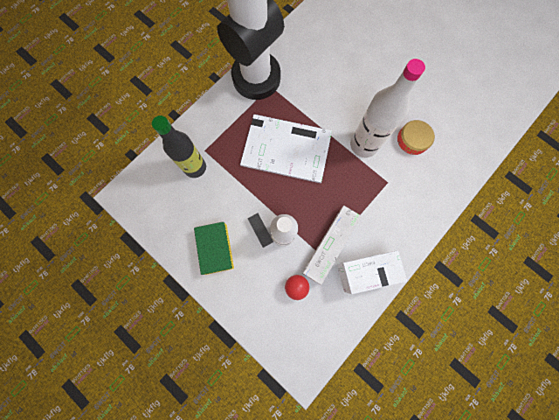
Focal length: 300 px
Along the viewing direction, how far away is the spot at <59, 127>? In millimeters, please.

~1702 mm

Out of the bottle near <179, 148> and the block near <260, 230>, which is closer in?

the bottle

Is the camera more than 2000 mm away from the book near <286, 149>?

nope

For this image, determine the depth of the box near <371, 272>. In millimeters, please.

~638 mm

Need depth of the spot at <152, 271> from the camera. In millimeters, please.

~1534 mm

